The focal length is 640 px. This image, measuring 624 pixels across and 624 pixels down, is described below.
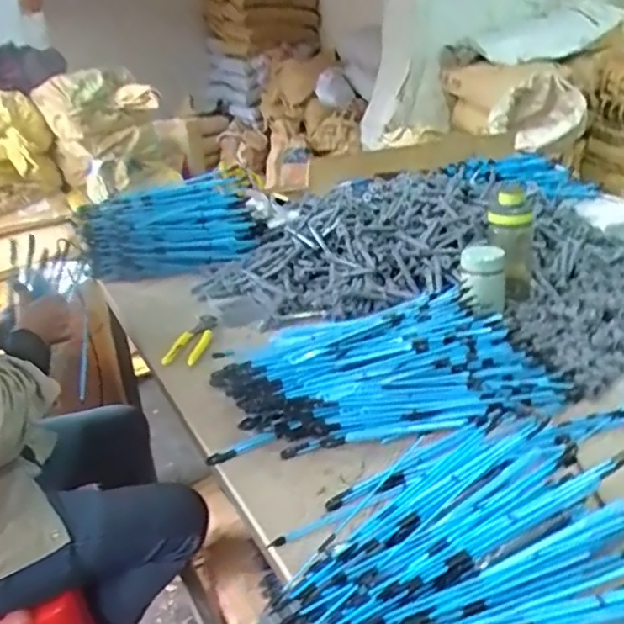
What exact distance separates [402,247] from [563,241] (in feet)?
0.90

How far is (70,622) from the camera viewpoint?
940 millimetres

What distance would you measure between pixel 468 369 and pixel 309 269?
0.47m

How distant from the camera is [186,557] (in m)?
1.00

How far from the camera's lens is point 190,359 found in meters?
0.91

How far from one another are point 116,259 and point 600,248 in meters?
0.90

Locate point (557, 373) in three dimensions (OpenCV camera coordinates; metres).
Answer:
(0.302, 0.076, 0.782)

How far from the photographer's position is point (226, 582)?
130.4 centimetres

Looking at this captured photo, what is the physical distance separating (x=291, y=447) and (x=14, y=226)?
1.76m

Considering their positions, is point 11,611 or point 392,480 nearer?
point 392,480

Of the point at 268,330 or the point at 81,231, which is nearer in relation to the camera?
the point at 268,330

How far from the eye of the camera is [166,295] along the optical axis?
1.18m

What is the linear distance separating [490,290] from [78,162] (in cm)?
159.4

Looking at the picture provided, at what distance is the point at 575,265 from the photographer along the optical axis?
104.9 centimetres

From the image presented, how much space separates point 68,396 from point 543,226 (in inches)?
38.56

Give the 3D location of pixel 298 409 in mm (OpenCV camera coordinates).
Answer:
(-15, 106, 694)

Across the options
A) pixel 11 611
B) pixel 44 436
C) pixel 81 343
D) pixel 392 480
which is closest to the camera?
pixel 392 480

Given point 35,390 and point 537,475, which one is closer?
point 537,475

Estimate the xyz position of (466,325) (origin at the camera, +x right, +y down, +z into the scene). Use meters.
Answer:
(0.193, 0.017, 0.796)

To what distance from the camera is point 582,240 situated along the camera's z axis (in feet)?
3.71

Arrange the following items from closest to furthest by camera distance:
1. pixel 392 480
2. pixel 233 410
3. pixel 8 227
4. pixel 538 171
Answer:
1. pixel 392 480
2. pixel 233 410
3. pixel 538 171
4. pixel 8 227

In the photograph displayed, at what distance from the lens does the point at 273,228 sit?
137.4 centimetres

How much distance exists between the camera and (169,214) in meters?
1.24
